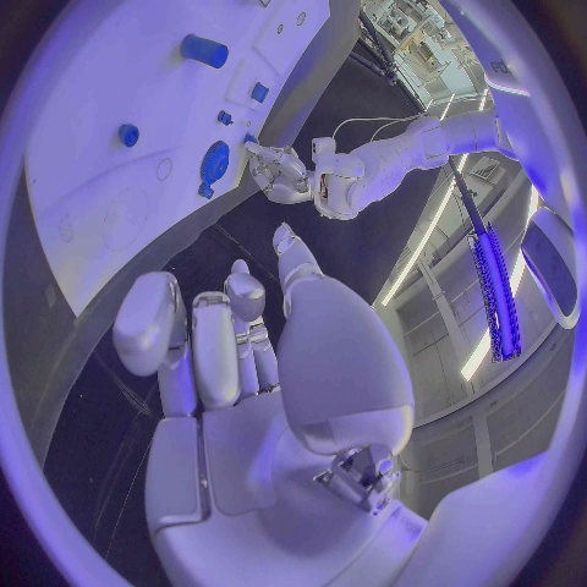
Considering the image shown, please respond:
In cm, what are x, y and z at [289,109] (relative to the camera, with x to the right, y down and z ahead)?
(0.4, -39.8, 33.8)

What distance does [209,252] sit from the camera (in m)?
0.74

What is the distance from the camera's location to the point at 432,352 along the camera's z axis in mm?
1874

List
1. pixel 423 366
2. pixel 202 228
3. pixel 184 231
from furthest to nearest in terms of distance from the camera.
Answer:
pixel 423 366 > pixel 202 228 > pixel 184 231

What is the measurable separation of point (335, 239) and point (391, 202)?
1.697 feet

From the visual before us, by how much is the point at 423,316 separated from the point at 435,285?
459 millimetres

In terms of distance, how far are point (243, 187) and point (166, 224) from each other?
0.30 metres

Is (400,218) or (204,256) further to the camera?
(400,218)

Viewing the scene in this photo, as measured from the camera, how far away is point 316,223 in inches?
40.29

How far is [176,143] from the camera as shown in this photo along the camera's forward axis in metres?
0.12

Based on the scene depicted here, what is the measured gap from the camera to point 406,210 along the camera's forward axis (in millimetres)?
1044

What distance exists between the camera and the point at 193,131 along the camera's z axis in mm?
140

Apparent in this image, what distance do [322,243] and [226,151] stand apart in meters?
0.92

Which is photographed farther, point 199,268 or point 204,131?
point 199,268

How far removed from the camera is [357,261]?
3.732ft

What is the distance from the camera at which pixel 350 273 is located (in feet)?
3.81

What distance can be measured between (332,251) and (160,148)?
1.08 metres

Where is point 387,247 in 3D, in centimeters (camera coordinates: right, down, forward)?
(77.0, -28.6, 112.2)

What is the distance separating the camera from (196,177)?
0.20 metres

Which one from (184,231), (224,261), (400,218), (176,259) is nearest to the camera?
(184,231)

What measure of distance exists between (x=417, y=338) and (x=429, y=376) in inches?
21.21

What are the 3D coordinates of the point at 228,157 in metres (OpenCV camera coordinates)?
(-0.097, -0.179, 0.224)

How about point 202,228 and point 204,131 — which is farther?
point 202,228
